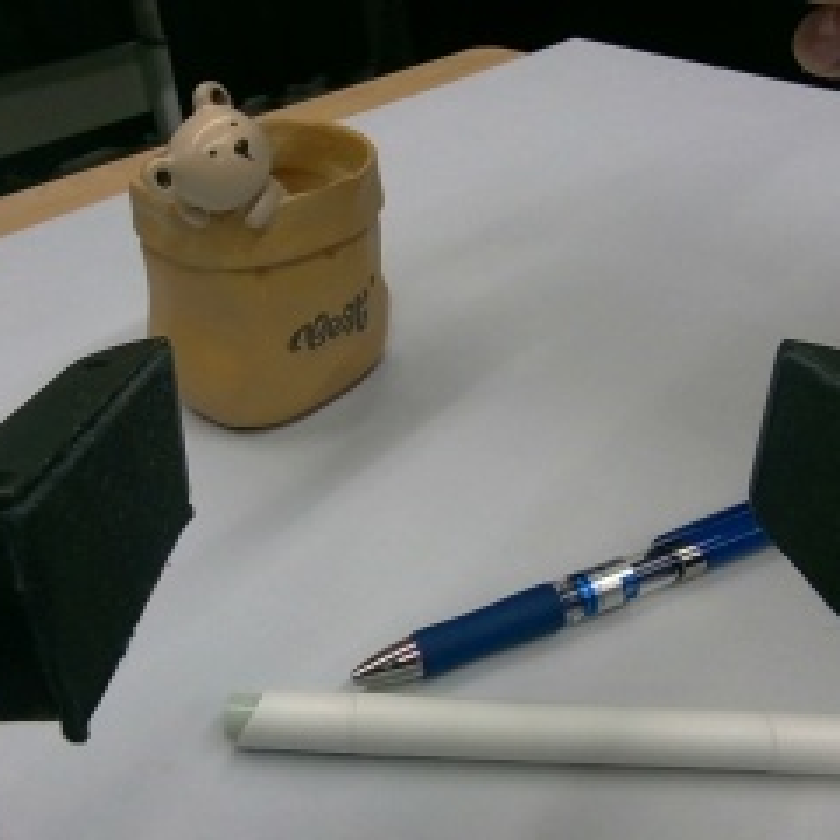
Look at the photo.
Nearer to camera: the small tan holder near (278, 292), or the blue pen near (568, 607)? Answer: The blue pen.
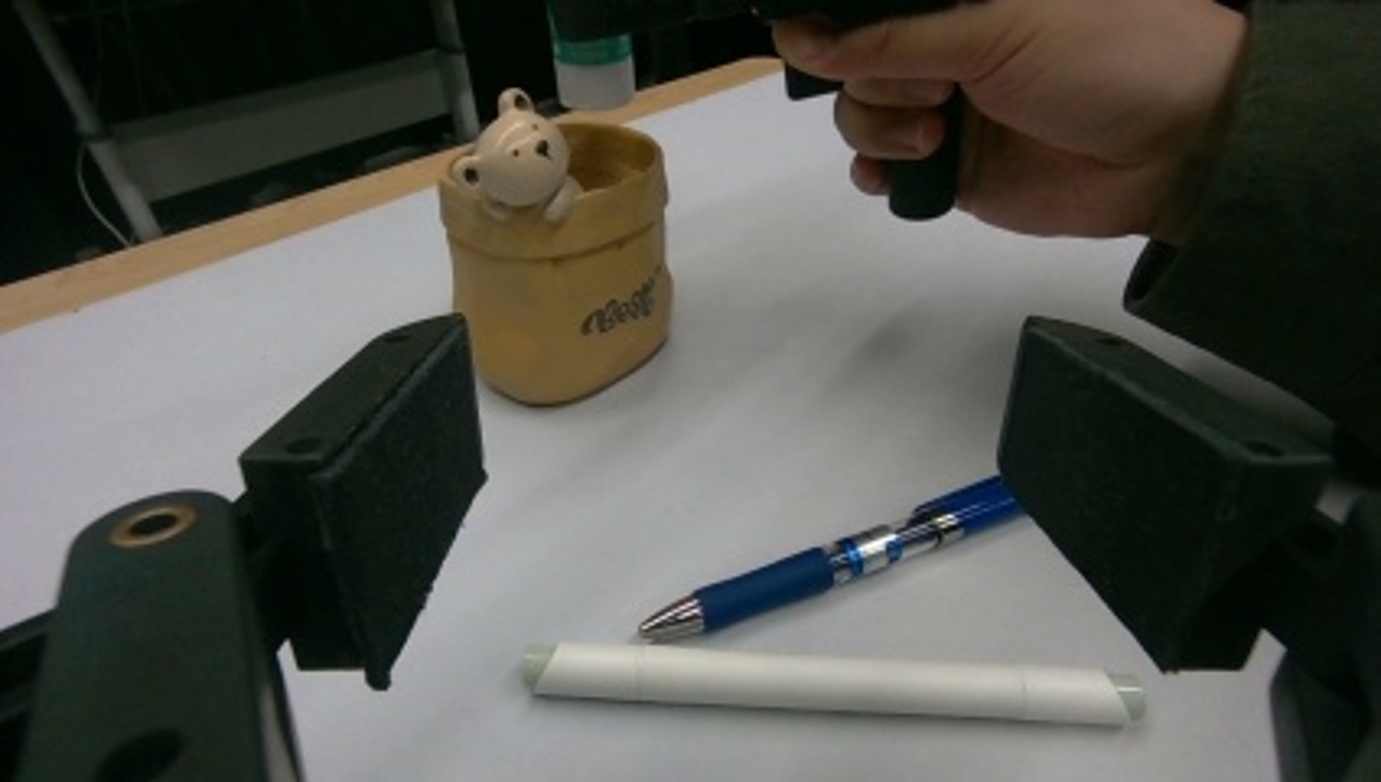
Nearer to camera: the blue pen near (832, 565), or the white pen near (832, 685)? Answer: The white pen.
